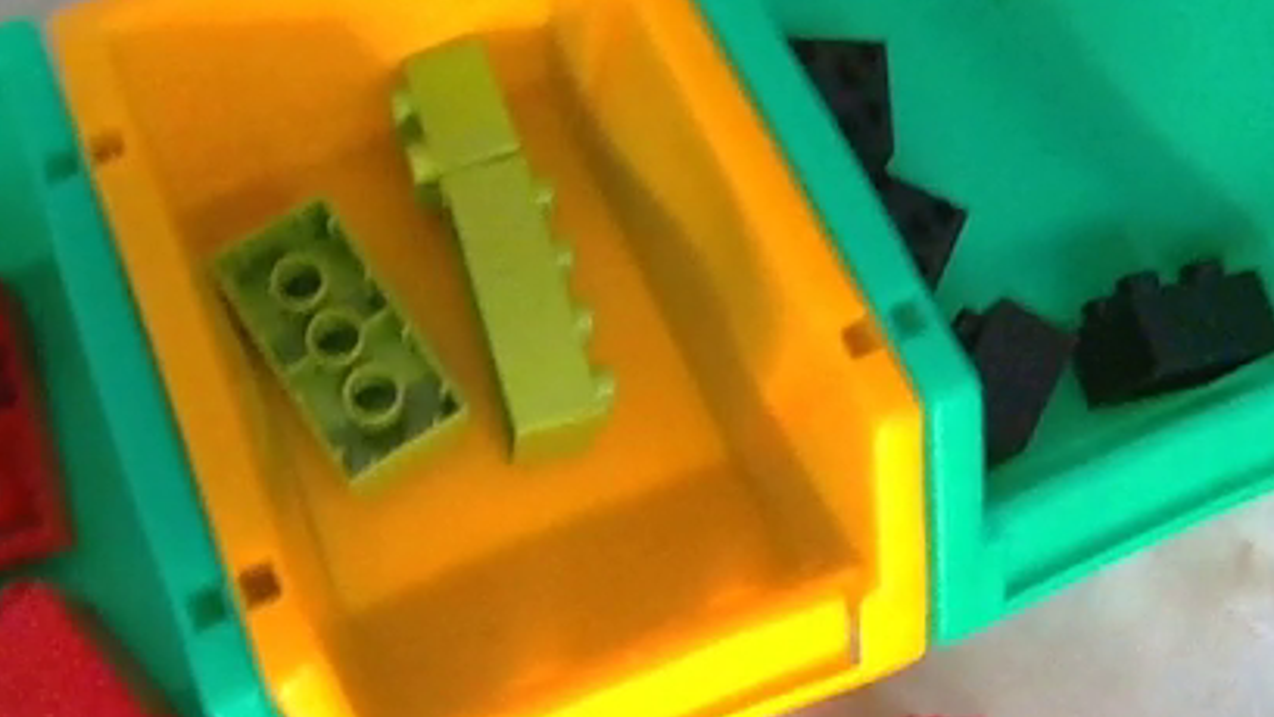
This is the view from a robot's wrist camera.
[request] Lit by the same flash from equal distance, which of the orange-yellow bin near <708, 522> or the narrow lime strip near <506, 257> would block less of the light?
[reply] the narrow lime strip
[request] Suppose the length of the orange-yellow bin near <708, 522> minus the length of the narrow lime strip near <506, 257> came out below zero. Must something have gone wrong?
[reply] yes
